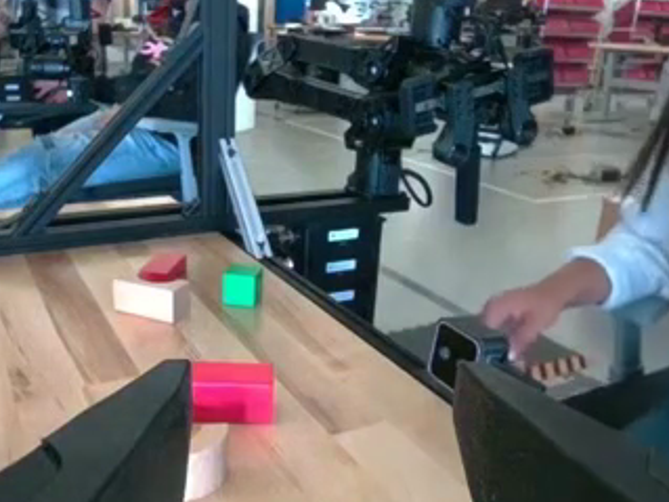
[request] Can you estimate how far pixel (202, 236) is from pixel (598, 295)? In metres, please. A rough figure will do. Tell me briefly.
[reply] Measured in 3D, the distance from pixel (598, 295) to pixel (202, 236) is 0.43 meters.
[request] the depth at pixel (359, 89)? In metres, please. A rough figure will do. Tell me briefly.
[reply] Pixel (359, 89) has a depth from the camera of 0.88 meters.
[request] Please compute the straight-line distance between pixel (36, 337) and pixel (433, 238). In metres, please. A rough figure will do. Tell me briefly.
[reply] distance from pixel (36, 337) to pixel (433, 238) is roughly 2.77 meters
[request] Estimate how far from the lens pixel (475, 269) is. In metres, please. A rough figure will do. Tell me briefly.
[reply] The z-distance from the camera to pixel (475, 269) is 2.87 meters.
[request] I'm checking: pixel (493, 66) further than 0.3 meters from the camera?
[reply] yes
